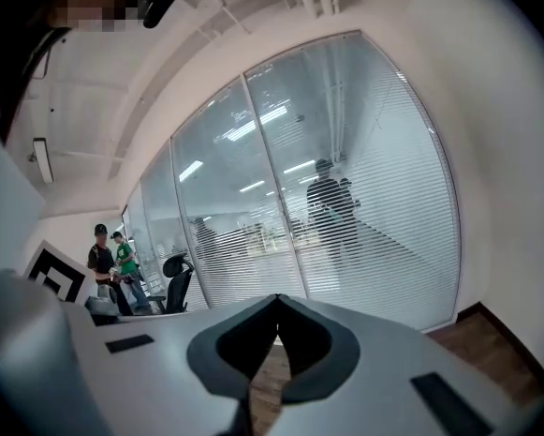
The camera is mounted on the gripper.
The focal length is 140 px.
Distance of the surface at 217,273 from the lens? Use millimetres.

1183 millimetres

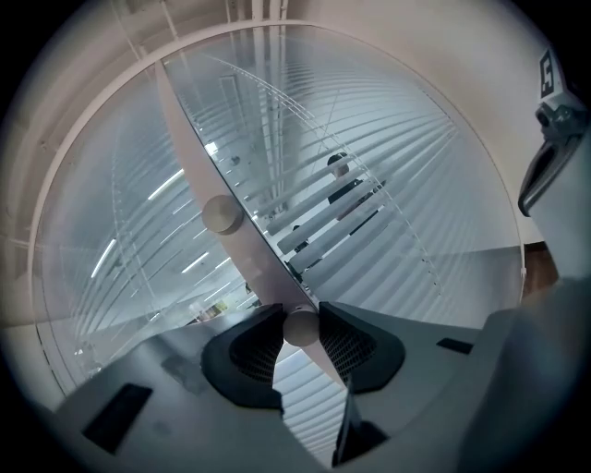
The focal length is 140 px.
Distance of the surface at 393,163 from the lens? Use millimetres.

175 millimetres

